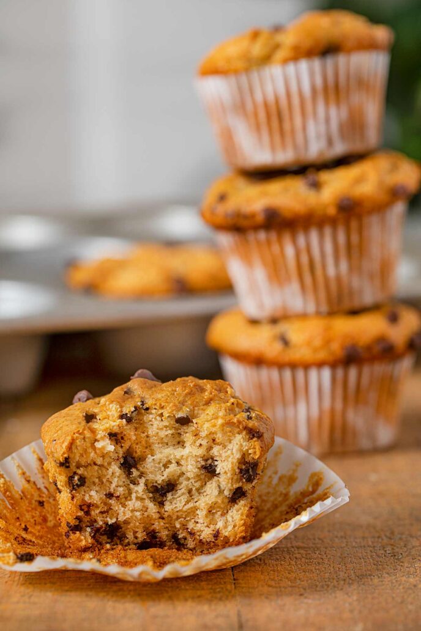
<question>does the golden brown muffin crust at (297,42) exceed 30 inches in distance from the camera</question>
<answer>No</answer>
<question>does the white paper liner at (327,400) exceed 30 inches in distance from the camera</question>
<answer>No</answer>
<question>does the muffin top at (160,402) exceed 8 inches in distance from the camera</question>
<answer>Yes</answer>
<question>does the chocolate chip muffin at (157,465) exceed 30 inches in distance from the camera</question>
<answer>No</answer>
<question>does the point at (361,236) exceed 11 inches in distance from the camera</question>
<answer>Yes</answer>
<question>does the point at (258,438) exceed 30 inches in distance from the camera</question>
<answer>No</answer>
